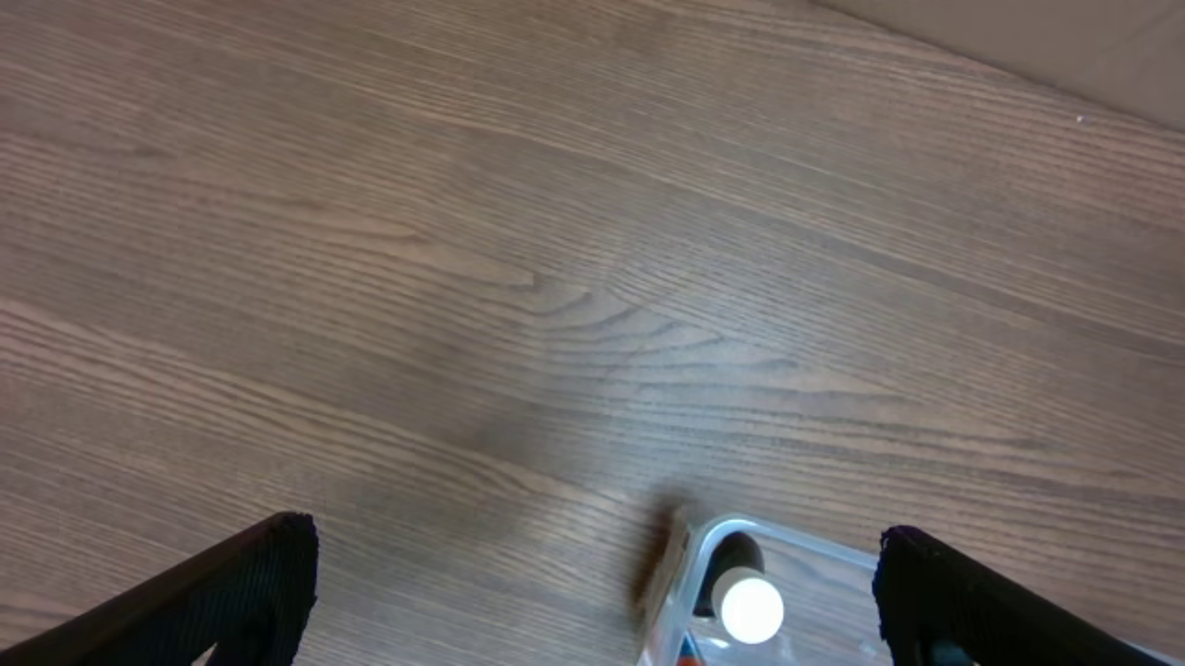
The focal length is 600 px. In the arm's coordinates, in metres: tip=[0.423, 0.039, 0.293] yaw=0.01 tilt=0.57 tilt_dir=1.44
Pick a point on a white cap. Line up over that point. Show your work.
White cap: at (747, 600)
Where the gripper would land: (551, 435)
Offset right in the picture ≈ 0.089 m
Offset up in the picture ≈ -0.069 m
Picture right, in the arm's axes = (cos(yaw), sin(yaw)) = (cos(0.01), sin(0.01)) = (1.000, 0.010)
Picture up, in the arm's axes = (-sin(yaw), cos(yaw)) = (-0.010, 1.000)
Move = offset right · picture right + offset up · picture up = 0.089 · (1.000, 0.010) + (-0.069) · (-0.010, 1.000) = (0.090, -0.068) m
Target = tip + move = (0.423, 0.039) + (0.090, -0.068) = (0.513, -0.029) m
Distance to move = √(0.090² + (-0.068)²) = 0.113 m
Lined up to begin with (within 0.02 m)? 0.113 ≥ 0.02, so no
